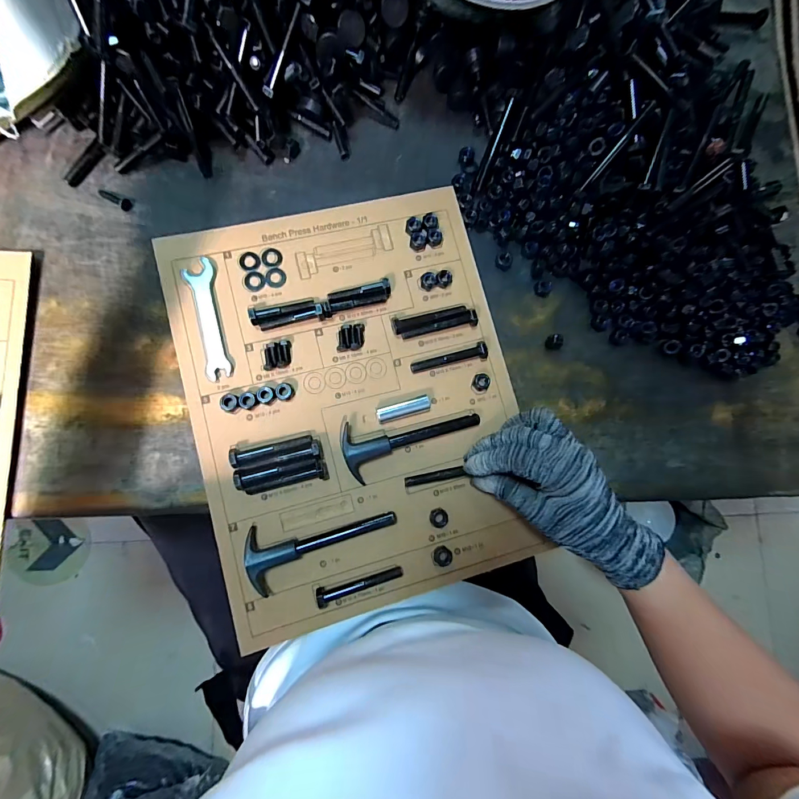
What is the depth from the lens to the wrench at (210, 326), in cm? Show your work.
Opposite edges: (199, 257), (229, 377)
Real span across the view ≈ 11.5 cm
Span in the image = sqrt((229 - 199)^2 + (377 - 257)^2) = 124 px
Focal length ≈ 370 px
Distance from the camera = focal length * real span / span in the image = 370 * 11.5 / 124 = 34.3 cm
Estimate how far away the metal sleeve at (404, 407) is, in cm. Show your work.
Opposite edges: (377, 417), (432, 400)
Real span across the view ≈ 5.4 cm
Span in the image = sqrt((432 - 377)^2 + (417 - 400)^2) = 58 px
Distance from the camera = focal length * real span / span in the image = 370 * 5.4 / 58 = 34.4 cm
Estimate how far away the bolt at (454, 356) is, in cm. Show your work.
Opposite edges: (410, 365), (487, 349)
Real span across the view ≈ 7.6 cm
Span in the image = sqrt((487 - 410)^2 + (365 - 349)^2) = 79 px
Distance from the camera = focal length * real span / span in the image = 370 * 7.6 / 79 = 35.6 cm
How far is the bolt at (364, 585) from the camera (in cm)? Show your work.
Opposite edges: (315, 600), (400, 566)
Real span across the view ≈ 8.0 cm
Span in the image = sqrt((400 - 315)^2 + (600 - 566)^2) = 92 px
Distance from the camera = focal length * real span / span in the image = 370 * 8.0 / 92 = 32.2 cm
